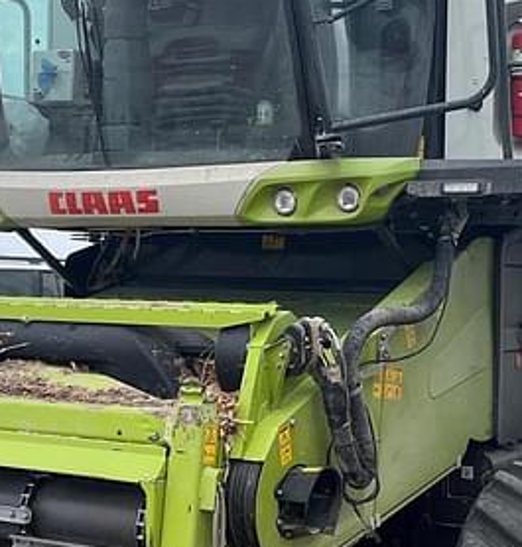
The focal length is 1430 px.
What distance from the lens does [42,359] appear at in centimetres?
446

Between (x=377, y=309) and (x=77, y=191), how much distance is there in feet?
4.11

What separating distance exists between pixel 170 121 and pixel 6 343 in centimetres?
91

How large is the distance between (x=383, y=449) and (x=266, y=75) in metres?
1.24

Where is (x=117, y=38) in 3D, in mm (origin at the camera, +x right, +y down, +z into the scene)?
(-488, -802, 4871)

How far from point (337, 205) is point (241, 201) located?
31 centimetres

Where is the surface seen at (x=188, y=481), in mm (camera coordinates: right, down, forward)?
(-192, 549, 3800)

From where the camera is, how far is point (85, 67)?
4931 millimetres

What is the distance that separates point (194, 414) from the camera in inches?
151

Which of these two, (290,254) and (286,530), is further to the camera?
(290,254)

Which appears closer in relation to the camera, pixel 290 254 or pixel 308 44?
pixel 308 44

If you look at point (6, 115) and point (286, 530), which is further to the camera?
point (6, 115)

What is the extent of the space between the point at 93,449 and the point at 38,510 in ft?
0.89

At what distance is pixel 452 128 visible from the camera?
16.8 ft

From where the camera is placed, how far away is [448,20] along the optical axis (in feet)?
16.4

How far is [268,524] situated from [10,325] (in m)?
1.21

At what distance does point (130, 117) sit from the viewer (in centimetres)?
485

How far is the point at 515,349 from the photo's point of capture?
5.08 meters

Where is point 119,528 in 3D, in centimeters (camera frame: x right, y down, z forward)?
(-39, 70, 394)

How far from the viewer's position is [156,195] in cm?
473

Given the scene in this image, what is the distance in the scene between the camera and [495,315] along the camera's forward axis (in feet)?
16.5
